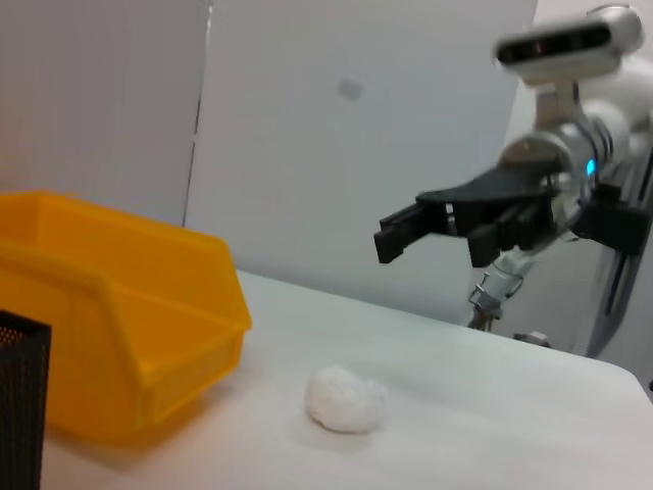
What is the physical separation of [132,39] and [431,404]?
18.45 inches

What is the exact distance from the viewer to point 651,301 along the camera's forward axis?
1861mm

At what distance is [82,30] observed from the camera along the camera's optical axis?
0.572m

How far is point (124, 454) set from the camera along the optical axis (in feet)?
1.302

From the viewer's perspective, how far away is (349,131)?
0.783 meters

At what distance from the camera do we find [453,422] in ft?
1.700

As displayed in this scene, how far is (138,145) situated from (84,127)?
0.335 ft

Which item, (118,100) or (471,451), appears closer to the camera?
(471,451)

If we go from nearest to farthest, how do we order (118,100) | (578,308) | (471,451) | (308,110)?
(471,451) → (118,100) → (308,110) → (578,308)

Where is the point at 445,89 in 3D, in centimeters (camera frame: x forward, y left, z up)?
(74.7, -15.0, 19.0)

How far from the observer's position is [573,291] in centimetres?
219.1

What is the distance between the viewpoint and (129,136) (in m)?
0.685

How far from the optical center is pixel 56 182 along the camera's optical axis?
0.585 meters

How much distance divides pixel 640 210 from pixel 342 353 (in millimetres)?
1530

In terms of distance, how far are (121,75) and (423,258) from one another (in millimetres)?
418

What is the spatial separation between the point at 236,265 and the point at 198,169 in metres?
0.140

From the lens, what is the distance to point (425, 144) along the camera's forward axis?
76.7 cm

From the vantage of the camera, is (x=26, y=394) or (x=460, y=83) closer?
(x=26, y=394)

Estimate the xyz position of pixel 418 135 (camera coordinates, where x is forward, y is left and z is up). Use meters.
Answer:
(0.766, -0.122, 0.139)

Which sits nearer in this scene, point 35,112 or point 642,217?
point 35,112

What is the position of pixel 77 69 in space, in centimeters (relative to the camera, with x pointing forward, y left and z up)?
(57.7, 22.3, 16.4)

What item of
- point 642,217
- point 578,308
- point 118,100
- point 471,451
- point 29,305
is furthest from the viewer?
point 578,308
